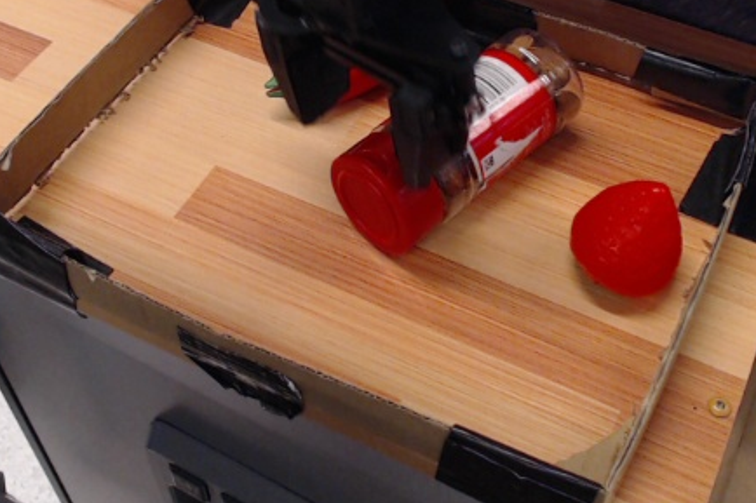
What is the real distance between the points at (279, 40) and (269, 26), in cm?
0.6
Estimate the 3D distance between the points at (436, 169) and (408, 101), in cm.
4.7
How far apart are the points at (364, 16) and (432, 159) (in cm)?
6.3
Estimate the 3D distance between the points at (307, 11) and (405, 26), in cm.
3.5
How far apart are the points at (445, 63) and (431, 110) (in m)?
0.02
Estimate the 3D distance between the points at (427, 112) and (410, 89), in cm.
0.9
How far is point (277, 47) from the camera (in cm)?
37.5
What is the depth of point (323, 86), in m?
0.40
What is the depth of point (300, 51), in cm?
38.2
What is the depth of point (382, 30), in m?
0.34
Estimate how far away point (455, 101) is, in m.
0.33
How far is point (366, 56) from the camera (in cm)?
35.5
